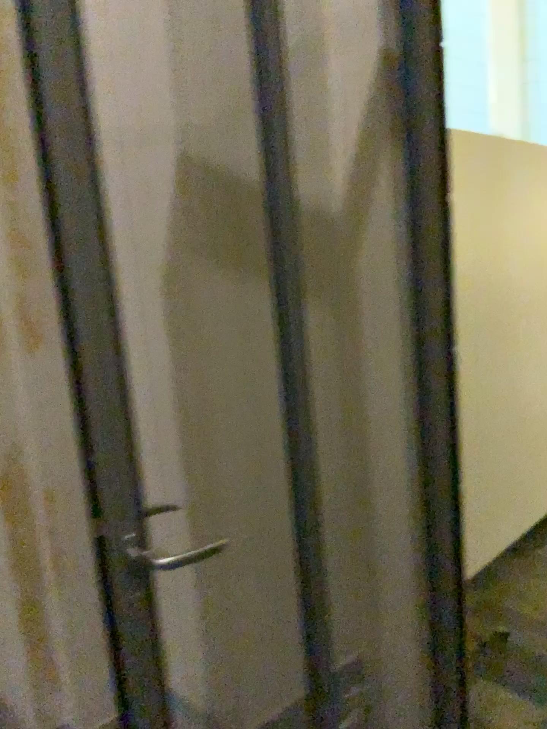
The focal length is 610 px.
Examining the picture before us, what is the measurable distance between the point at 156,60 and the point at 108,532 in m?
0.95

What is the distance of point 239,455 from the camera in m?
1.45

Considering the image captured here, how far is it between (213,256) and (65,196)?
46 centimetres

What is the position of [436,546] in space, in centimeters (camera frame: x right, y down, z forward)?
(39, 45, 149)

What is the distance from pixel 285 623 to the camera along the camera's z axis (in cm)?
161

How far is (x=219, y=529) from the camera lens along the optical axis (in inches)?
56.4

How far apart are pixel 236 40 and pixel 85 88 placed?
490 mm

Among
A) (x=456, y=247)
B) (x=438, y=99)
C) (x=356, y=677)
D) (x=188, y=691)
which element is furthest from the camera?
(x=456, y=247)

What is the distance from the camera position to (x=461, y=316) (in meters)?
2.52

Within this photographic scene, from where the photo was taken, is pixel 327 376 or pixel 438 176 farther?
pixel 327 376

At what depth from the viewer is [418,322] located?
1403 millimetres

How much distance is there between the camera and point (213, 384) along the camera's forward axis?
4.55 feet

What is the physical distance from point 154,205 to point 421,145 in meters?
0.60

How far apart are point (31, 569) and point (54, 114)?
3.58 feet

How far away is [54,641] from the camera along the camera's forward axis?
155 cm

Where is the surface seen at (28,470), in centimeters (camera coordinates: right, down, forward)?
(-59, 26, 148)

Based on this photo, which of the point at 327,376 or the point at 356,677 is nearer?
the point at 327,376

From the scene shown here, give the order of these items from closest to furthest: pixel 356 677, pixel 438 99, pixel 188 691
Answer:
pixel 438 99 → pixel 188 691 → pixel 356 677

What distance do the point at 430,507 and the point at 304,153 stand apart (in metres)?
0.92

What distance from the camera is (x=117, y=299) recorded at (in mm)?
1517

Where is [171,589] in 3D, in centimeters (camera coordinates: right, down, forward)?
(-27, 60, 161)

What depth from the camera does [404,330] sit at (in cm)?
145

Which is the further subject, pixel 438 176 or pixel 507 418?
pixel 507 418
